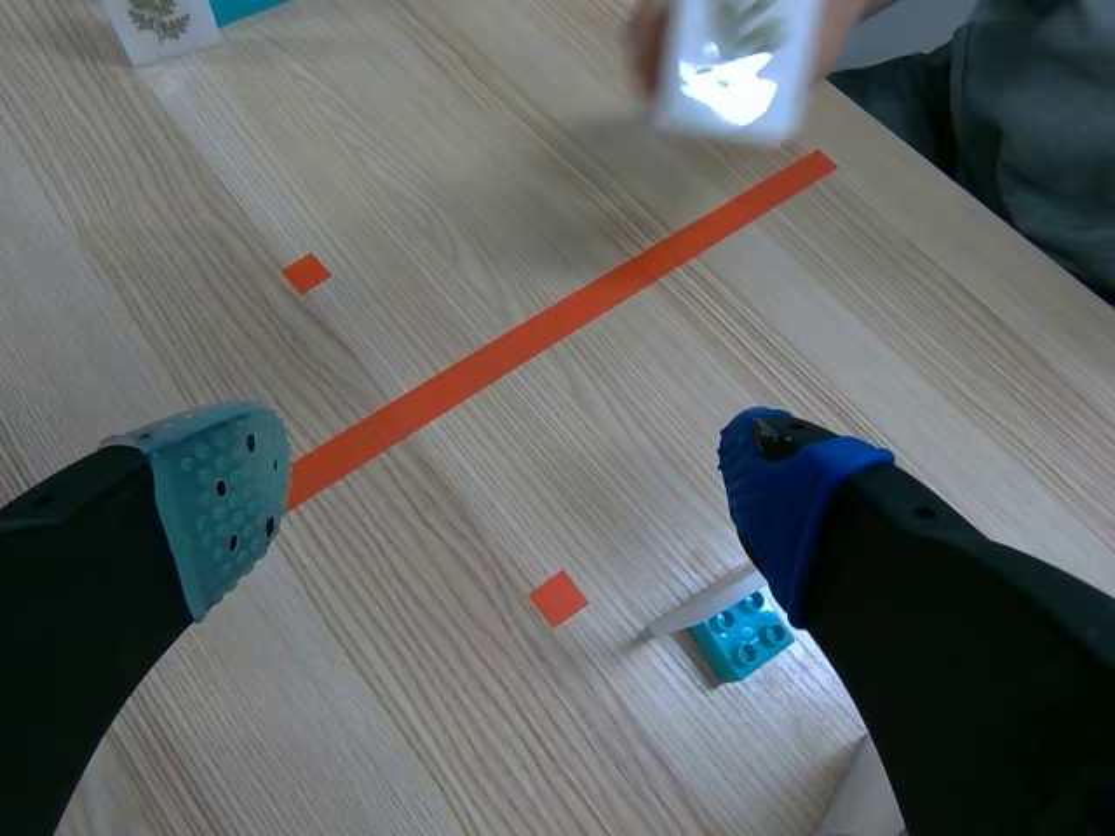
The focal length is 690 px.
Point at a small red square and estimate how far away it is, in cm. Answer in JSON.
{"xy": [554, 600], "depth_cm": 30.8}
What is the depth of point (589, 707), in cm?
29.0
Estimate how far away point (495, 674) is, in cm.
29.1
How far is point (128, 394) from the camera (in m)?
0.324
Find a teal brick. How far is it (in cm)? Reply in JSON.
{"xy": [741, 636], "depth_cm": 28.9}
